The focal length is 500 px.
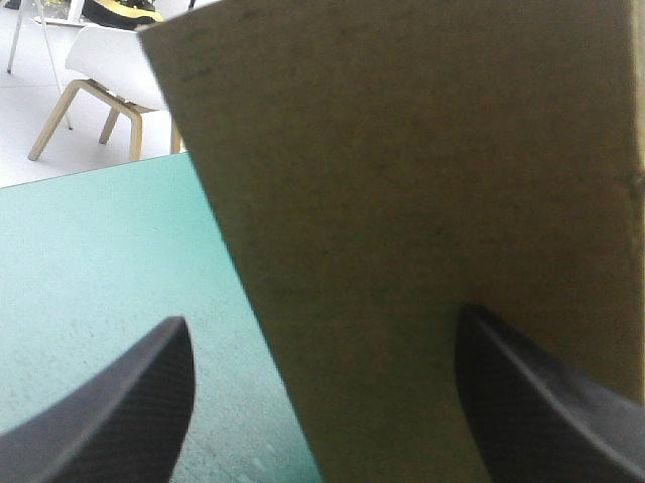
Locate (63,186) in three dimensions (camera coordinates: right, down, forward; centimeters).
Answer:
(-33.5, -4.0, 66.3)

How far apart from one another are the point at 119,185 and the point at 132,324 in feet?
0.912

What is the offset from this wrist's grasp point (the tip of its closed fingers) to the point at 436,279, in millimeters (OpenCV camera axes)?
(27, -16, 2)

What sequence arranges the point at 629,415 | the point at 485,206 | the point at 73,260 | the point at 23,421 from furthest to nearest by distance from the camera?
the point at 73,260
the point at 23,421
the point at 485,206
the point at 629,415

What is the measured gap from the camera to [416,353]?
0.134 meters

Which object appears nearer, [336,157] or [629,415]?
[629,415]

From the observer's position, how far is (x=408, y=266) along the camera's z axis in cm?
12.3

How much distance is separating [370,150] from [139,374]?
0.066 m

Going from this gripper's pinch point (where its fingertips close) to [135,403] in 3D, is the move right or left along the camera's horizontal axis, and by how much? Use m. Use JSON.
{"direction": "left", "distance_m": 0.033}

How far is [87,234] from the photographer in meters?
0.601

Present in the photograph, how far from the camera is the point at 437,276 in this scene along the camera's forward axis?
12.1 centimetres

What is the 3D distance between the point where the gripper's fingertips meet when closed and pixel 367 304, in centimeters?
1.9

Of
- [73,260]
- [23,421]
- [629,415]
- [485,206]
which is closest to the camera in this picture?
[629,415]

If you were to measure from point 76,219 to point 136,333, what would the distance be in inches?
7.69

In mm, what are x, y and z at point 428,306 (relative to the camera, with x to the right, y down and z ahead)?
(28, 23, 126)

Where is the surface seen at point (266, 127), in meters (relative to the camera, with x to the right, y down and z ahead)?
(-0.012, -0.022, 0.119)

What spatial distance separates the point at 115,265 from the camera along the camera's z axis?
1.898 feet

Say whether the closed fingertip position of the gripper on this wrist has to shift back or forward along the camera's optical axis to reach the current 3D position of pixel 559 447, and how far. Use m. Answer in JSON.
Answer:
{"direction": "back", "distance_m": 0.048}

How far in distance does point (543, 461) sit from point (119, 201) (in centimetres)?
68.9

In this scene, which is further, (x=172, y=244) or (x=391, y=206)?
(x=172, y=244)

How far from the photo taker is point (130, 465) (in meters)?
0.084

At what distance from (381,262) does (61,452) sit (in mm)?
79

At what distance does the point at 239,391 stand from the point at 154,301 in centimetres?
14.3

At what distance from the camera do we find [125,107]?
225.5 cm

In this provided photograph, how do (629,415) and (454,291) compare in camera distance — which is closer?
(629,415)

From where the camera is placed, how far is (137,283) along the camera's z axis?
56.9cm

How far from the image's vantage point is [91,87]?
224.9cm
